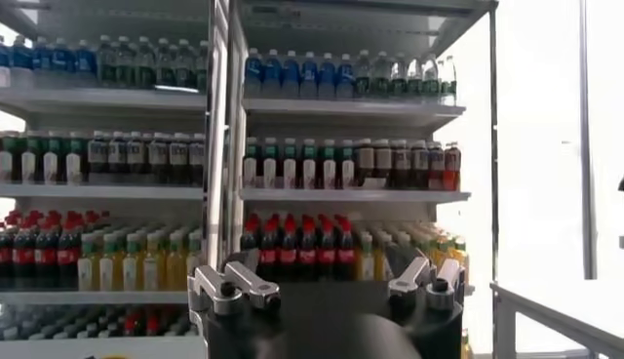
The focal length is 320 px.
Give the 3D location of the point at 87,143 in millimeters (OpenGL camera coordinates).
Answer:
(-829, 143, -1165)

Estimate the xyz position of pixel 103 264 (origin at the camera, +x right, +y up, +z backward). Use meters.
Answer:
(-0.726, -0.279, -1.100)

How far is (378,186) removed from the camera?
4.076 feet

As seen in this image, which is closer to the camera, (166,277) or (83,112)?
(166,277)

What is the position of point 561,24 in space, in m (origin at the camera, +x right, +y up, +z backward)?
(1.462, 0.941, -1.908)

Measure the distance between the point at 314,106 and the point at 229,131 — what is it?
0.328 meters

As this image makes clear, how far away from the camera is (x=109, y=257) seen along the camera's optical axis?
3.632 feet

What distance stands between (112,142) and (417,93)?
117.2cm

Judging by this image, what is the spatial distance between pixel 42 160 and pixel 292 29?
1.152 m

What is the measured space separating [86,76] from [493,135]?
1.500 metres

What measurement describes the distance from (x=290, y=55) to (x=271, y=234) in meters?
0.705

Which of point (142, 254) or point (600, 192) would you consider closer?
point (142, 254)

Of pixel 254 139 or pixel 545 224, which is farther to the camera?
pixel 545 224

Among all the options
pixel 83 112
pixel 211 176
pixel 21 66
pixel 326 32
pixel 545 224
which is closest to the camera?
pixel 211 176

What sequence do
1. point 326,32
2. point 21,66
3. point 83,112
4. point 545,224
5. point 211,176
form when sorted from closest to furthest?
point 211,176
point 21,66
point 83,112
point 326,32
point 545,224

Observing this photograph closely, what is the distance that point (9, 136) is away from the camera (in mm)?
1138

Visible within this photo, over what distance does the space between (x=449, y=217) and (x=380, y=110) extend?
59.4 cm

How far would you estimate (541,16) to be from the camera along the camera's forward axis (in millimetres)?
1902

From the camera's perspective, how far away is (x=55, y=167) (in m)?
1.134

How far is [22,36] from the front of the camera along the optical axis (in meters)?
1.393

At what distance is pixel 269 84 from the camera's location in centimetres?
126.1

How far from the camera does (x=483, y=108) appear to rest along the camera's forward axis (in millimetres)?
1527

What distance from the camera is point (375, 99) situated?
1296 mm
